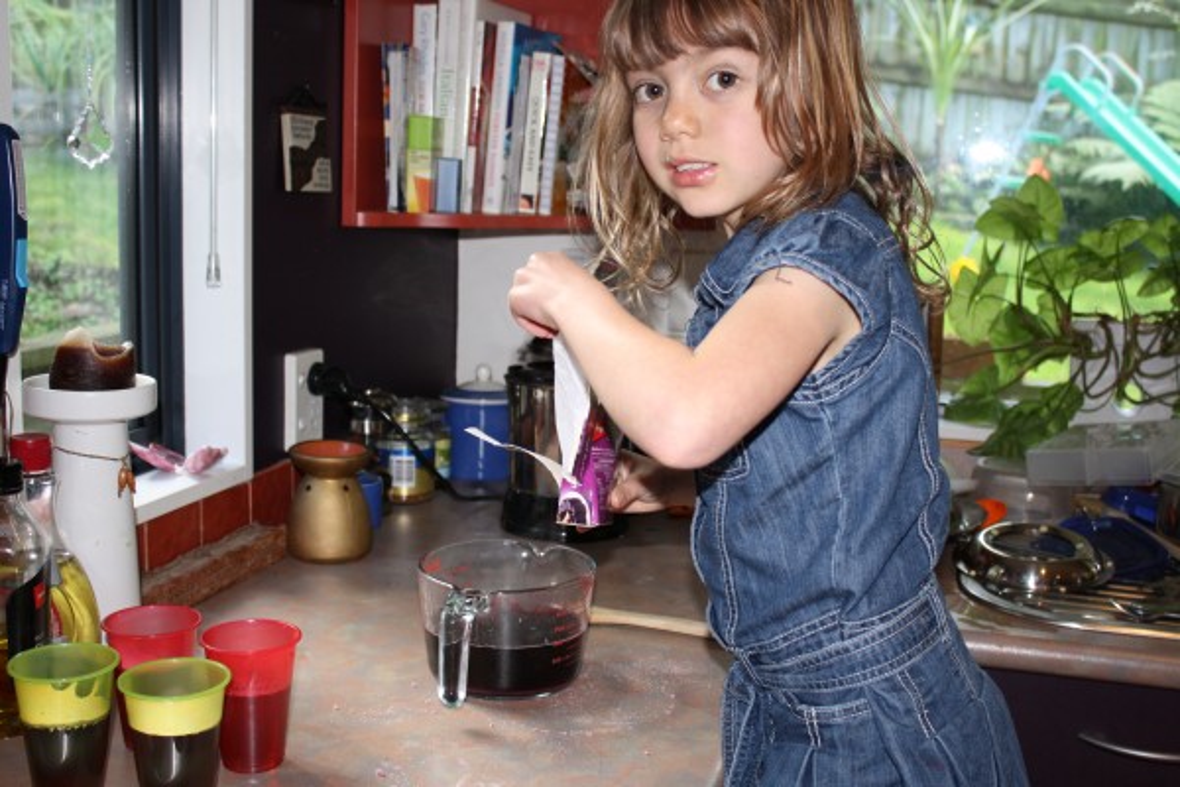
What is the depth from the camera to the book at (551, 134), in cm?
210.4
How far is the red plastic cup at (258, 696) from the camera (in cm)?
115.3
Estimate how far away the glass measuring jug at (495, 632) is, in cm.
137.0
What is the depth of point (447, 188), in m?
2.008
